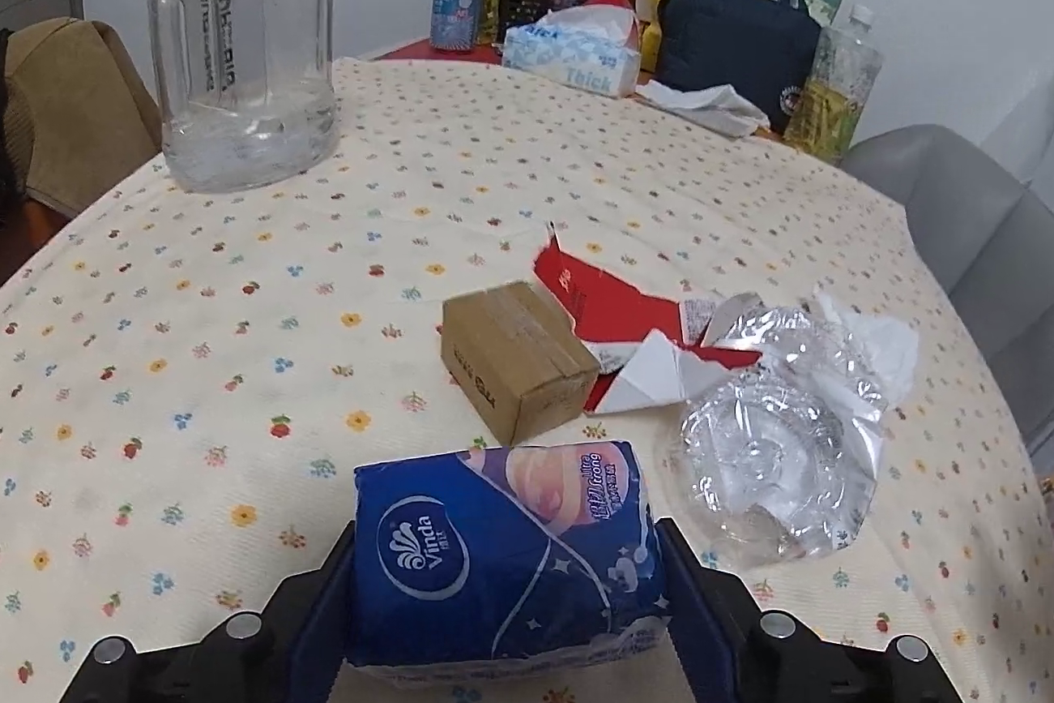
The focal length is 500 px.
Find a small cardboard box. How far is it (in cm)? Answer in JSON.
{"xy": [517, 361], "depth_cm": 14.5}
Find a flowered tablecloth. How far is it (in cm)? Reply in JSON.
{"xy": [184, 385], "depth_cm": 15.4}
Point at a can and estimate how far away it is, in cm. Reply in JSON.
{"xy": [456, 12], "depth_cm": 50.1}
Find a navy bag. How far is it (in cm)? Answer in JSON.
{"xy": [736, 56], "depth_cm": 47.9}
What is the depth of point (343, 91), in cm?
38.1
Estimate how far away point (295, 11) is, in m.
0.194
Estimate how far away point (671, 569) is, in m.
0.095
